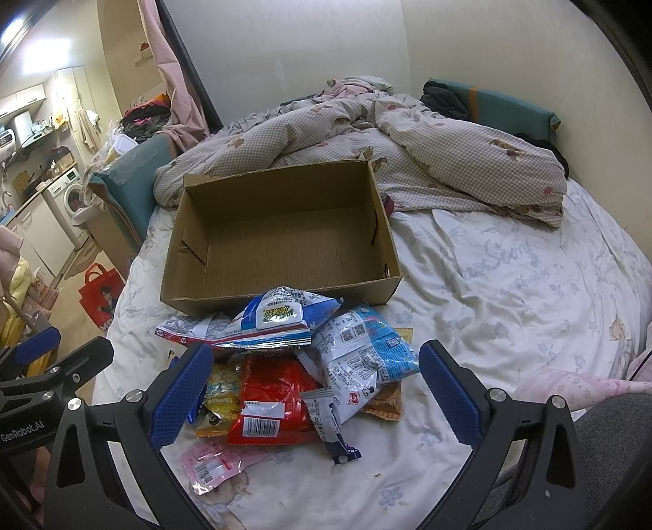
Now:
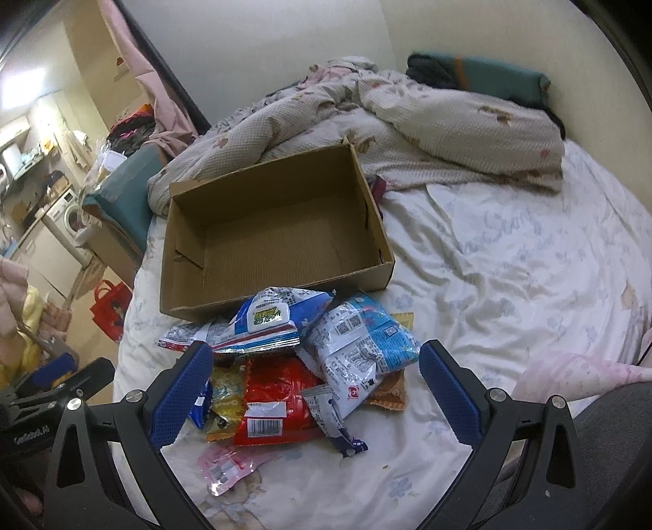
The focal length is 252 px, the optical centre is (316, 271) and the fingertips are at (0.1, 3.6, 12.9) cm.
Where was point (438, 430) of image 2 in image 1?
[430, 442]
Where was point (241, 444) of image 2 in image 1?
[234, 443]
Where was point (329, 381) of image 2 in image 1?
[331, 385]
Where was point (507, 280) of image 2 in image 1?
[504, 306]
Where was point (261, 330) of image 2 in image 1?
[270, 327]
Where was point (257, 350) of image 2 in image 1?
[263, 347]
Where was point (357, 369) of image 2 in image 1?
[359, 376]
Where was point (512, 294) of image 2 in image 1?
[508, 320]
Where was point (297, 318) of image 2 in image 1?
[307, 319]
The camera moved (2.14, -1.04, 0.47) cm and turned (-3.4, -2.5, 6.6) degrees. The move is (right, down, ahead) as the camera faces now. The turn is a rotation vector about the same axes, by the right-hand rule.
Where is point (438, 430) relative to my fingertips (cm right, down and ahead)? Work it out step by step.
Same point in image 1: (430, 442)
Lens distortion: too large to triangulate
Depth by eye ≈ 18.5 cm
Right of the camera ≈ 11.7 cm
Down from the camera ≈ 15.3 cm
Offset = (right, down, depth) - fingertips = (11.7, 15.3, 18.5) - (0.1, 3.6, 12.9) = (11.6, 11.7, 5.6) cm
Would the fingertips close on that exact spot? no
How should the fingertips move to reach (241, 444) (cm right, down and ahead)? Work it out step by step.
Same point in image 1: (234, 443)
Lens distortion: too large to triangulate
Depth by eye ≈ 18.4 cm
Right of the camera ≈ -6.9 cm
Down from the camera ≈ 16.0 cm
Offset = (right, down, depth) - fingertips = (-6.9, 16.0, 18.4) - (0.1, 3.6, 12.9) = (-7.0, 12.4, 5.5) cm
Would the fingertips close on that exact spot? no
